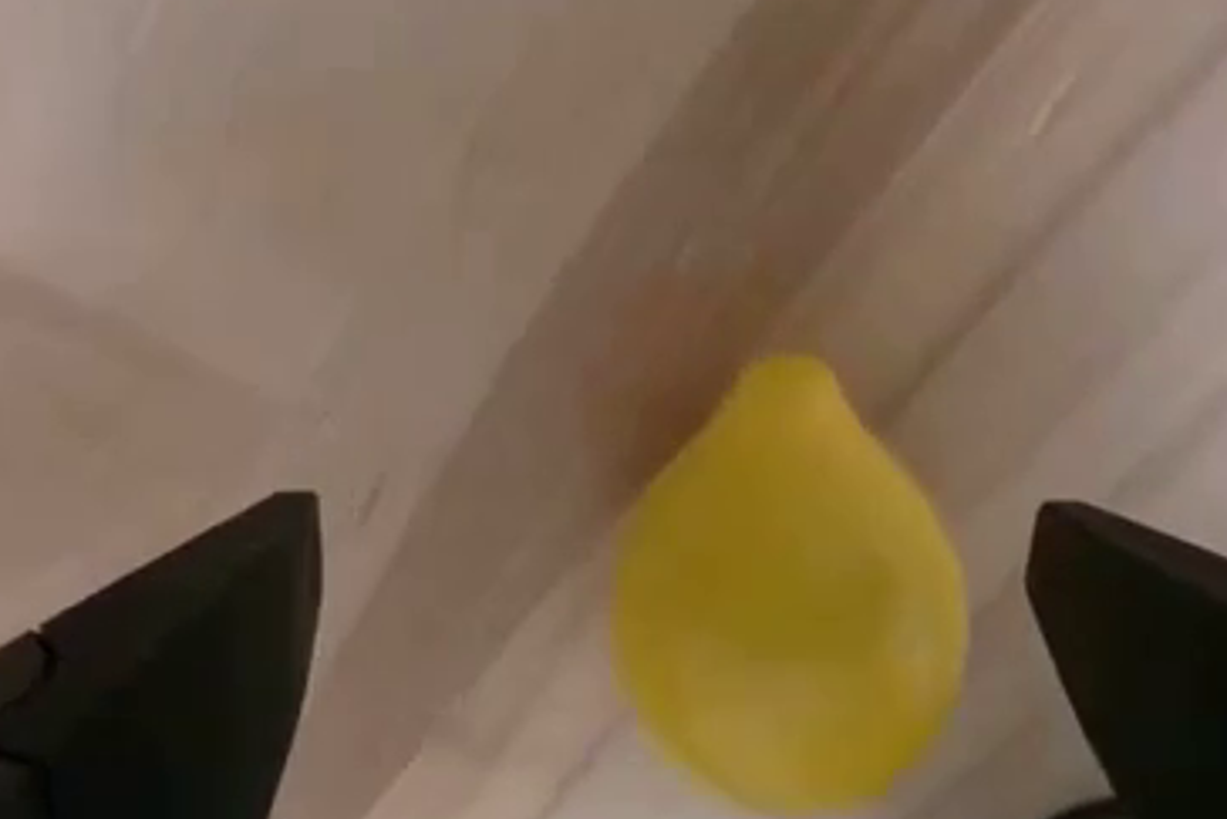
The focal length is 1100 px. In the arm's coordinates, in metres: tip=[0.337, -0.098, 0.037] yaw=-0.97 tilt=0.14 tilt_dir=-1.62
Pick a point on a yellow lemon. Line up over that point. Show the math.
Yellow lemon: at (790, 584)
Going straight down, the gripper lands at: (605, 360)
Offset right in the picture ≈ 0.017 m
Offset up in the picture ≈ -0.015 m
Picture right, in the arm's axes = (cos(yaw), sin(yaw)) = (cos(-0.97), sin(-0.97)) = (0.565, -0.825)
Picture up, in the arm's axes = (-sin(yaw), cos(yaw)) = (0.825, 0.565)
Move = offset right * picture right + offset up * picture up = 0.017 * (0.565, -0.825) + (-0.015) * (0.825, 0.565) = (-0.003, -0.022) m
Goal = tip + move = (0.337, -0.098) + (-0.003, -0.022) = (0.334, -0.120) m
Length of the move = sqrt((-0.003)^2 + (-0.022)^2) = 0.022 m
Lined up before the move (within 0.02 m)? 0.022 >= 0.02, so no
